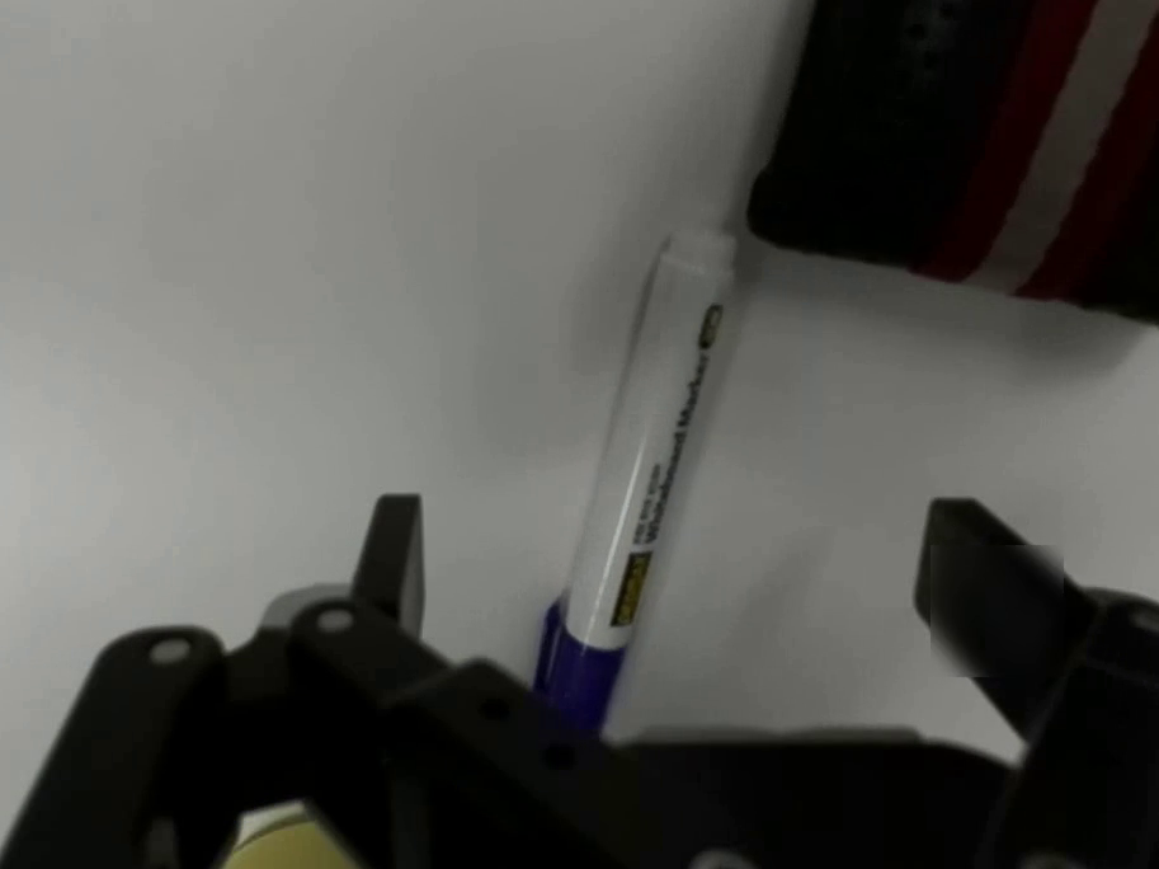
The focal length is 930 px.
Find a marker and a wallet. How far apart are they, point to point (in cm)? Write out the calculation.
Marker: at (644, 464), depth ≈ 19.5 cm
Wallet: at (1018, 121), depth ≈ 15.2 cm
Difference in the image plane ≈ 8.0 cm
Depth difference = 19.5 − 15.2 = 4.3 cm
Total distance = √(difference in the image plane² + depth difference²) = √(8.0² + 4.3²) = 9.1 cm
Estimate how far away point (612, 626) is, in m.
0.21
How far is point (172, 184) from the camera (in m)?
0.18
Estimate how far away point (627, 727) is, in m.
0.24
